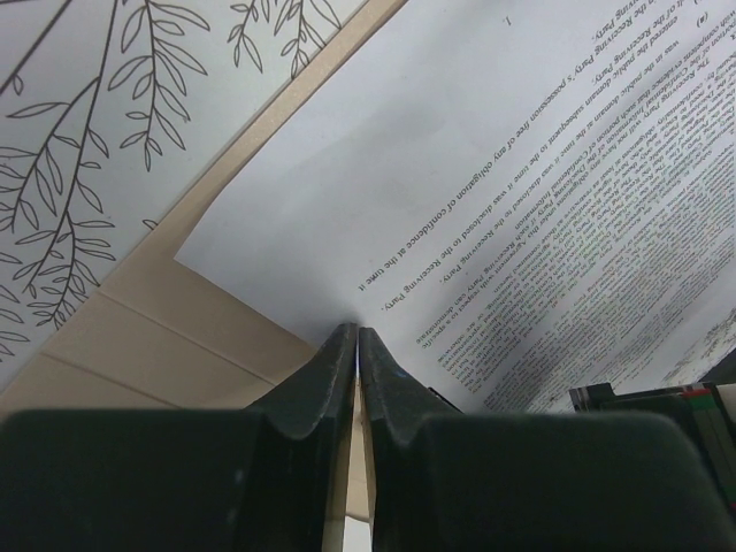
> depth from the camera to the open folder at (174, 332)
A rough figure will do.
12cm
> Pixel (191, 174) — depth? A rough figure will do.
10cm
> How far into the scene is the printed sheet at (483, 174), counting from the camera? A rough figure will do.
14cm
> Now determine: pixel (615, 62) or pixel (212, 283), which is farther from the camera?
Pixel (615, 62)
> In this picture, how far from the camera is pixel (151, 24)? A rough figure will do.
9cm
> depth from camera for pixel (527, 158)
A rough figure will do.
15cm
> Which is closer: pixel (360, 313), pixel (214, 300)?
Pixel (214, 300)
